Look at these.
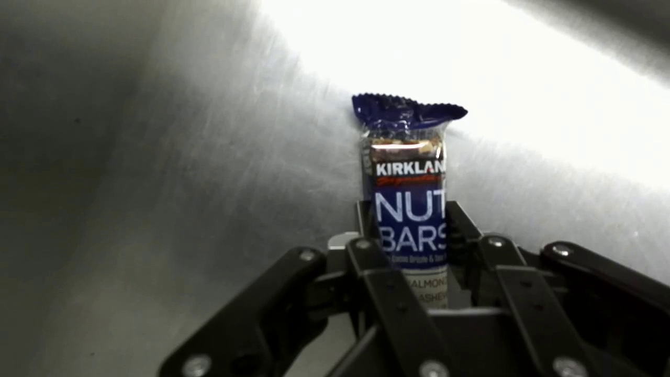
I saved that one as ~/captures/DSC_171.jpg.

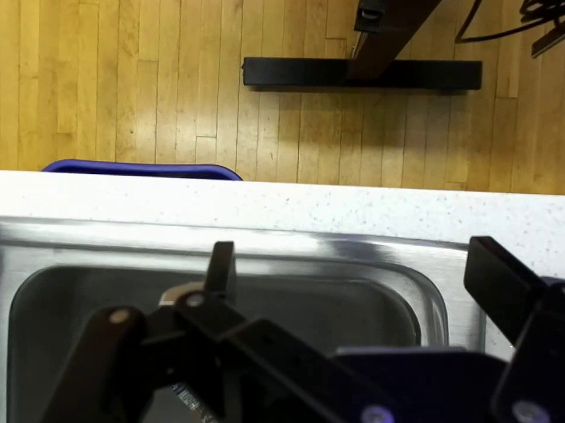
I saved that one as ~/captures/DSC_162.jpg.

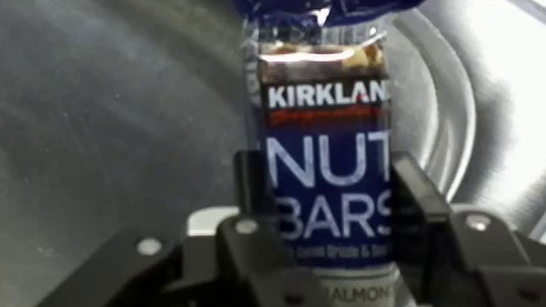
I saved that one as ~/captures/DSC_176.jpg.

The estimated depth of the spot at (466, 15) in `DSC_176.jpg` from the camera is 211mm.
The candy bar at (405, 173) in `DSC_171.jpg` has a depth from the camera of 154mm.
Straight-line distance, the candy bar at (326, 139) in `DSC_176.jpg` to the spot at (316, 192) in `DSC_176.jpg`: 13mm.
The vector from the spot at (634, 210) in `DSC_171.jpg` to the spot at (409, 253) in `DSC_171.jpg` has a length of 111mm.
